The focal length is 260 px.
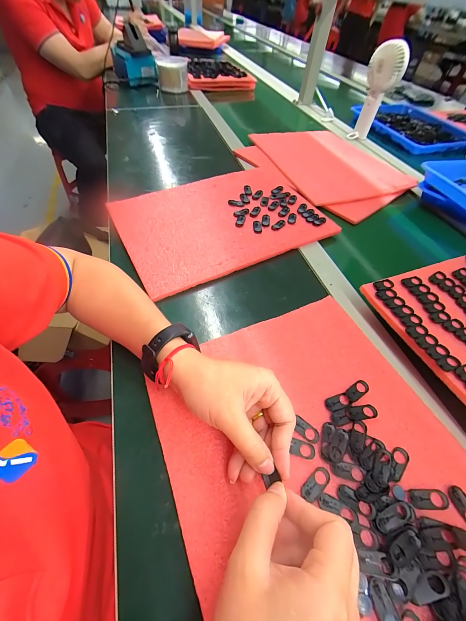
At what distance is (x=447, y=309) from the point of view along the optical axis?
1.059 ft

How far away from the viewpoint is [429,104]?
1.069 metres

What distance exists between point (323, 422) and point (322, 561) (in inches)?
4.87

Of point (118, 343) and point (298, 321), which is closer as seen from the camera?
point (118, 343)

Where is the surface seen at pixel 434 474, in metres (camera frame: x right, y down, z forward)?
(0.183, 0.149, 0.233)

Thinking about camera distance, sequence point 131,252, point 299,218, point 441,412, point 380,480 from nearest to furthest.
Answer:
point 380,480
point 441,412
point 131,252
point 299,218

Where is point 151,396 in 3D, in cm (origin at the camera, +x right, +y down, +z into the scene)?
(-8.4, 8.9, 26.5)

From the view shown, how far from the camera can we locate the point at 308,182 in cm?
54.6

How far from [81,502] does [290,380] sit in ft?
0.725

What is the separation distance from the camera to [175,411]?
259 mm

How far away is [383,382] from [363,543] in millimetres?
147

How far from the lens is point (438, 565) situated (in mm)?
198

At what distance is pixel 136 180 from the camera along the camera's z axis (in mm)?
587

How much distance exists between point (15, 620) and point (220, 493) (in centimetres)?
13.7

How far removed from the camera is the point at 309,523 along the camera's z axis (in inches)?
6.72

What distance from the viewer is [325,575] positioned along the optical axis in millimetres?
138

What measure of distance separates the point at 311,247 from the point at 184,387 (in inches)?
13.07

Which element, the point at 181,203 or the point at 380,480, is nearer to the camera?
the point at 380,480

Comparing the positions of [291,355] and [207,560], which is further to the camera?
[291,355]

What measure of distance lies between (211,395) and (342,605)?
0.429ft

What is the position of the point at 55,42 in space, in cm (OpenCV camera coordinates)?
(-72.8, -109.6, 104.9)

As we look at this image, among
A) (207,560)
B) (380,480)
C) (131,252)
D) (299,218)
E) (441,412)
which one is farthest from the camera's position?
(299,218)

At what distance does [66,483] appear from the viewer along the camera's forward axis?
8.10 inches
